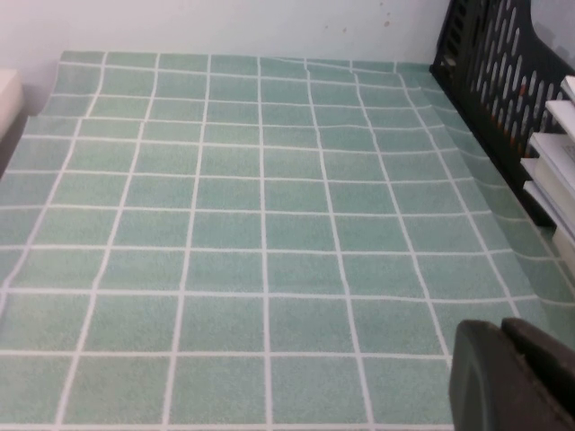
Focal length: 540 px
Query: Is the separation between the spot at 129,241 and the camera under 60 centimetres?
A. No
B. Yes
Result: B. Yes
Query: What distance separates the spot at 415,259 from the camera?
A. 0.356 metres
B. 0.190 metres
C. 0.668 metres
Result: A. 0.356 metres
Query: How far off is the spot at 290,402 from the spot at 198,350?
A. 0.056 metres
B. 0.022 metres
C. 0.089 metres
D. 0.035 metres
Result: A. 0.056 metres
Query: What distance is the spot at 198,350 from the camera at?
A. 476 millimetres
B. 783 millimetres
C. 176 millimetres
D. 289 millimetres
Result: D. 289 millimetres
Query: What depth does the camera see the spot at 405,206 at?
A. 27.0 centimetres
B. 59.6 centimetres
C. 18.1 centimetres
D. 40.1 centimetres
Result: D. 40.1 centimetres
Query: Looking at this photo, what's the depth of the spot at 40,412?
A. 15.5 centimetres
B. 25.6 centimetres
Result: B. 25.6 centimetres
